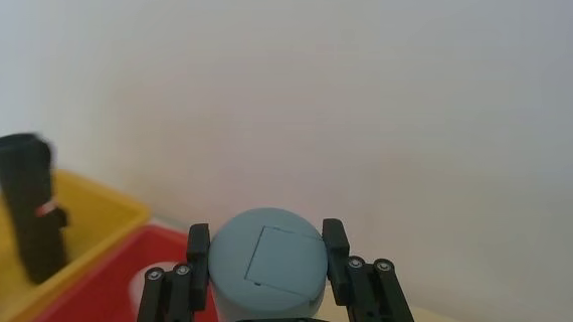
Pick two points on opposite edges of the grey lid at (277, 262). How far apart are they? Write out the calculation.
Actual size ≈ 4.7 cm
Edges: (208, 267), (326, 260)
Size in pixels = sqrt((326 - 208)^2 + (267 - 260)^2) = 118 px
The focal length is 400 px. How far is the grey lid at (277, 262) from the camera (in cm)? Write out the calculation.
Distance from the camera = focal length * actual size / size in pixels = 400 * 4.7 / 118 = 15.9 cm
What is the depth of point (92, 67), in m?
0.490
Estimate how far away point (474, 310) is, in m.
0.364
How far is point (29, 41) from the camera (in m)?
0.534
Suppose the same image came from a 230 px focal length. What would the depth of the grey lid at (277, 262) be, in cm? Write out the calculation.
Distance from the camera = focal length * actual size / size in pixels = 230 * 4.7 / 118 = 9.2 cm
